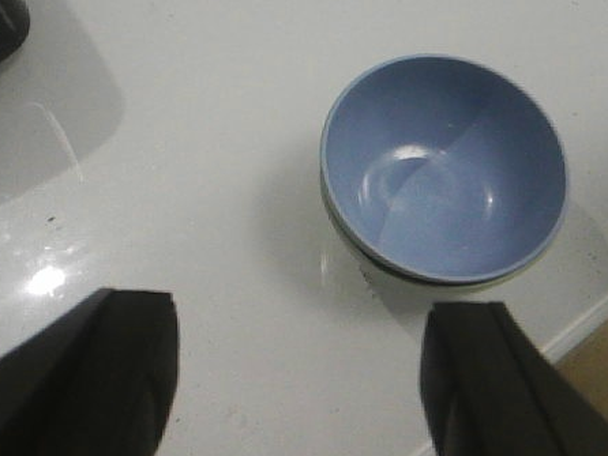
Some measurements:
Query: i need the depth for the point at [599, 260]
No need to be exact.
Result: 40 cm
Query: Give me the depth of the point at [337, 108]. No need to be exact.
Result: 36 cm
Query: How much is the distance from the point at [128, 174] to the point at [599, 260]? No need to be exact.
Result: 30 cm
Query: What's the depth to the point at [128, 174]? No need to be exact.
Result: 44 cm
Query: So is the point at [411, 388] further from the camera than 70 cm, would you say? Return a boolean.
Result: false
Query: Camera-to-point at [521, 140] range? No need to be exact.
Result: 38 cm
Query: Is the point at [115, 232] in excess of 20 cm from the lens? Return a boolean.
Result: true
